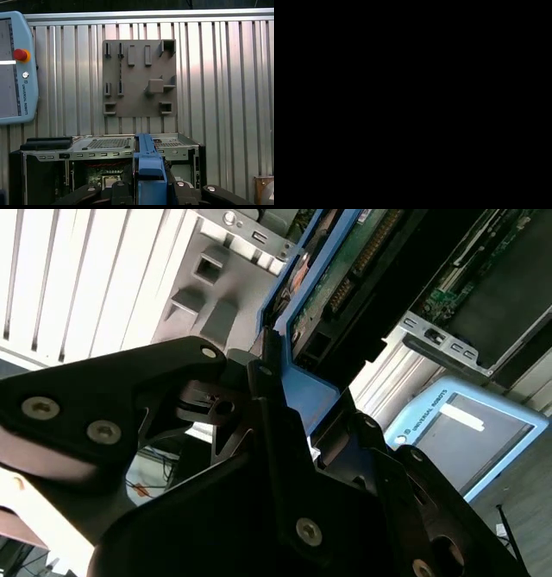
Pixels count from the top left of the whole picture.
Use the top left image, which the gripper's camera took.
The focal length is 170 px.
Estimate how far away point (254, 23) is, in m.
0.490
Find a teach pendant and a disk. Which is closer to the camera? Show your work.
Teach pendant: pixel (15, 68), depth: about 44.0 cm
Disk: pixel (147, 167), depth: about 12.4 cm
Comparison: 12.4 < 44.0
Closer to the camera: disk
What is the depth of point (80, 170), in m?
0.430
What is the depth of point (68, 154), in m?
0.304
